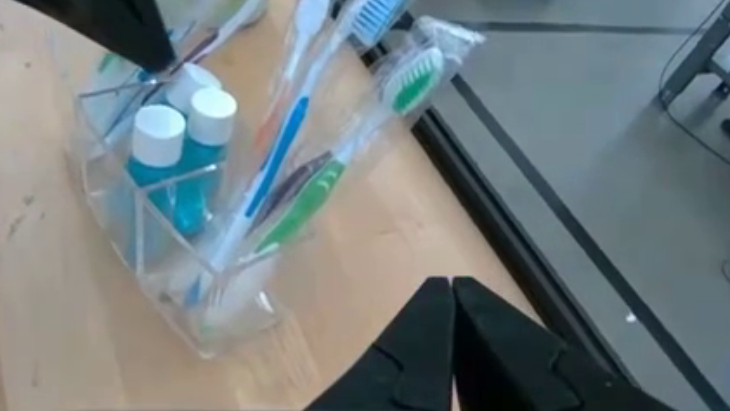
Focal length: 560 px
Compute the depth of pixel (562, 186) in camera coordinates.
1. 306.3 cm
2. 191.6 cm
2.
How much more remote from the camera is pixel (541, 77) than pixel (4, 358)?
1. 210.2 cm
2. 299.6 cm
1.
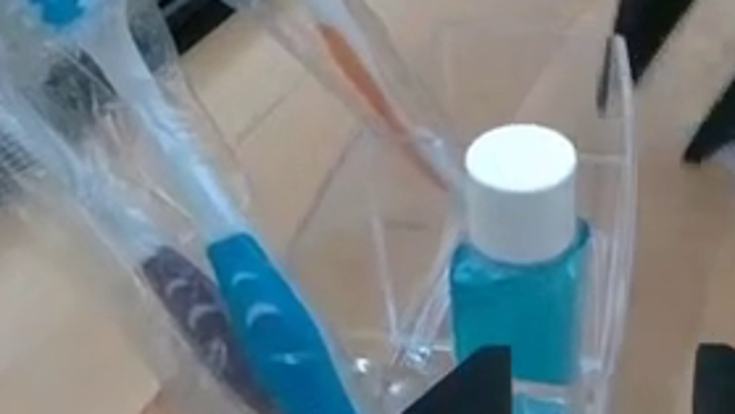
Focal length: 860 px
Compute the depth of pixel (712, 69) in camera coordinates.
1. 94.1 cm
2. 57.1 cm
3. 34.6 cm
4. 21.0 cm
3.
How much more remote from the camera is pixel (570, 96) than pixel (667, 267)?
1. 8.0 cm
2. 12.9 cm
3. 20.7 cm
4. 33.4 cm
1.
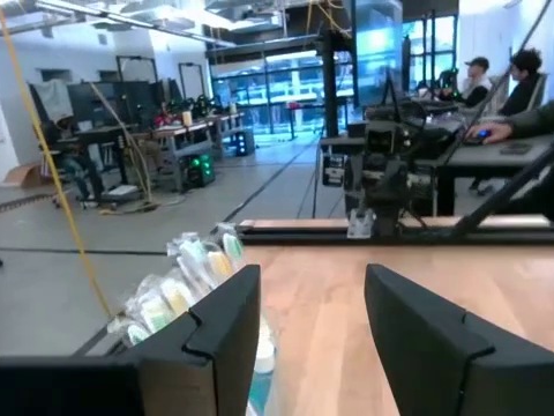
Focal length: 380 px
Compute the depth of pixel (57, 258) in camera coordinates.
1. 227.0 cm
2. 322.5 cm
2.
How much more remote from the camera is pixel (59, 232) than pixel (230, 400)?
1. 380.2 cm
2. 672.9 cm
1.
